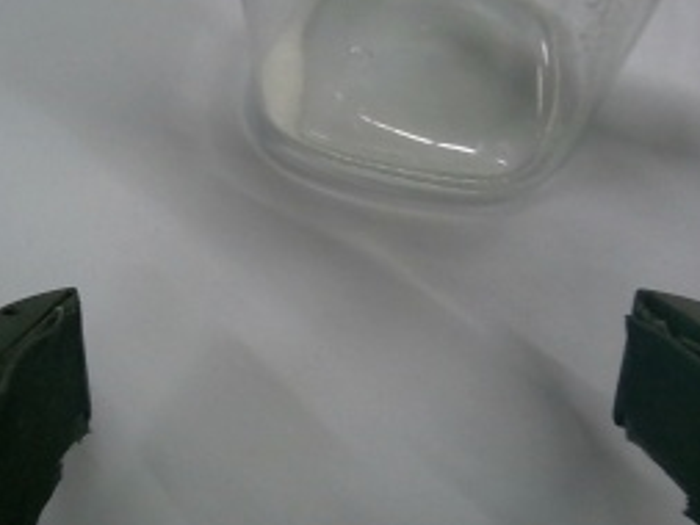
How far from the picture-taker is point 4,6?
0.162 metres

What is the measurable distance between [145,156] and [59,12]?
0.196ft

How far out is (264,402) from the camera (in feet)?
0.363

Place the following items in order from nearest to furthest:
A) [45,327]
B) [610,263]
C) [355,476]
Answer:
[45,327] → [355,476] → [610,263]

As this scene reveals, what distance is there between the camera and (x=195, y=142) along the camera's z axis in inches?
5.49

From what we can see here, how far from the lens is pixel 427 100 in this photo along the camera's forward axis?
0.146m

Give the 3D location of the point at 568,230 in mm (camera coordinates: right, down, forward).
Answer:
(45, -7, 129)

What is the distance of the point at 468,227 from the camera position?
0.130 meters

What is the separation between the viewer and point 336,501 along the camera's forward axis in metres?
0.103

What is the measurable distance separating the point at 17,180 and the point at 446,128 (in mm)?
100

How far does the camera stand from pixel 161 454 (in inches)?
4.16

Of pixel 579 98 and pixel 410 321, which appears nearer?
pixel 410 321

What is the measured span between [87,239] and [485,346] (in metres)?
0.086

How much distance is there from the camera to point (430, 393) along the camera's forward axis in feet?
0.369

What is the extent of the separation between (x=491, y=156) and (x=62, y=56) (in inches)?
4.40

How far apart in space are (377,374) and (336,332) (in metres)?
0.011

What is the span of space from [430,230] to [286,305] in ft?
0.113

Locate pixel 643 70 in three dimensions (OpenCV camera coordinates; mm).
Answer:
(70, -46, 152)

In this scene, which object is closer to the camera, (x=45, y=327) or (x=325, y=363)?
(x=45, y=327)

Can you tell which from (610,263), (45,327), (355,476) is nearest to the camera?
(45,327)

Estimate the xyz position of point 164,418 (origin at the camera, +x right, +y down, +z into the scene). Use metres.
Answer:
(-0.035, 0.029, 0.109)

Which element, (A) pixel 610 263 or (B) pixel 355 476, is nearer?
(B) pixel 355 476

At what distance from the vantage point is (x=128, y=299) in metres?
0.120
